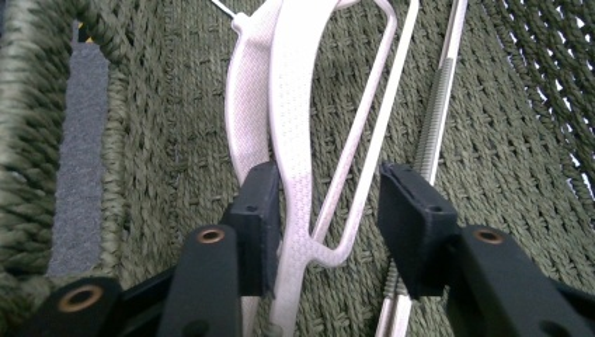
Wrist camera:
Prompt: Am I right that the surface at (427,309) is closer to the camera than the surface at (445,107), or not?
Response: yes

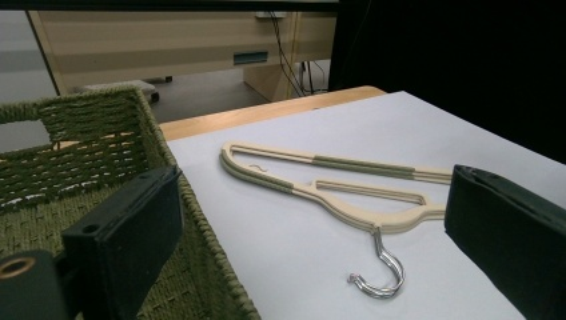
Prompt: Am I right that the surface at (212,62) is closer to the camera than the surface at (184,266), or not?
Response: no

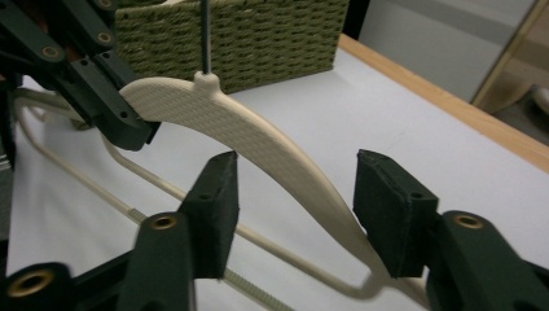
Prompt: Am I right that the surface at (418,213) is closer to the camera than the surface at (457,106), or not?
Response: yes

